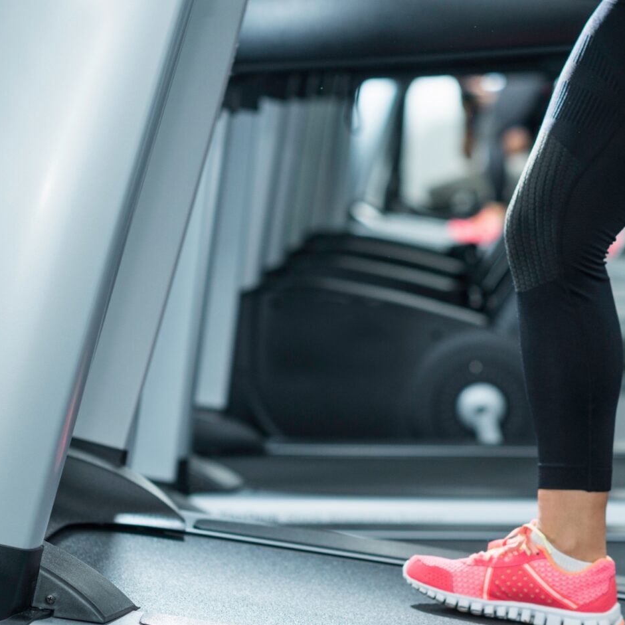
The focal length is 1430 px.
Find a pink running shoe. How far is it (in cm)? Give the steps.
Position in the image: (524, 586)
Edge pixels: (406, 566), (621, 606)
Apparent size = √((621 − 406)² + (606 − 566)²) = 219 px
True size ≈ 25.8 cm
Depth = focal length × true size ÷ apparent size = 1430 × 25.8 ÷ 219 = 168.5 cm
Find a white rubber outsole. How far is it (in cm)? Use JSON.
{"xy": [531, 614], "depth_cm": 170.5}
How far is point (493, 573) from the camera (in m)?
1.71
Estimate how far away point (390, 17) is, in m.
2.36
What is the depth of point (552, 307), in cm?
162.3
